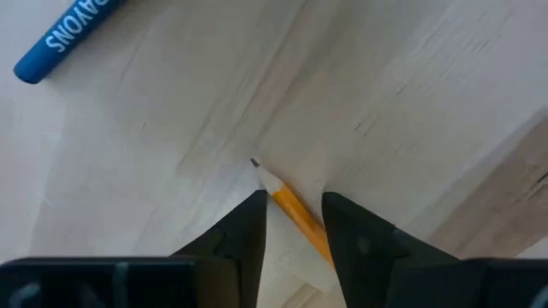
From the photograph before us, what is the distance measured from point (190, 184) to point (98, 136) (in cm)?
3.9

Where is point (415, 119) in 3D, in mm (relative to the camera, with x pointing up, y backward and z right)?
(12, -88, 45)

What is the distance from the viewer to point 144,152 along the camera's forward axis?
10.5 cm

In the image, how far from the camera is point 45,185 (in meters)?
0.117

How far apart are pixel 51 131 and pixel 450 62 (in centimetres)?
14.0

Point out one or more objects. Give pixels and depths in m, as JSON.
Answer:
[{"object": "blue crayon", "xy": [72, 36], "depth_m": 0.087}]

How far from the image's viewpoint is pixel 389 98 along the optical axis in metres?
0.086

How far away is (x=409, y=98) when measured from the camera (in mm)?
85

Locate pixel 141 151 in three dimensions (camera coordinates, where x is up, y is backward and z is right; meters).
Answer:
(0.002, -0.105, -0.051)

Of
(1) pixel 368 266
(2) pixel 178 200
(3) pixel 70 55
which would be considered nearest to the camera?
(1) pixel 368 266

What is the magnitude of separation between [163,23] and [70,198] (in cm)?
8.8

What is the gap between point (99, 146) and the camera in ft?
0.348

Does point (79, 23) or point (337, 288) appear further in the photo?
point (337, 288)

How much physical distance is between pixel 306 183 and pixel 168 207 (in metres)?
0.058

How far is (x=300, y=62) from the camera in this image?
0.085m

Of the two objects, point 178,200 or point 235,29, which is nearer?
point 235,29

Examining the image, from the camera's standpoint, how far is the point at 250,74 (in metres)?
0.088

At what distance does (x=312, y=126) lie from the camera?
9.3cm
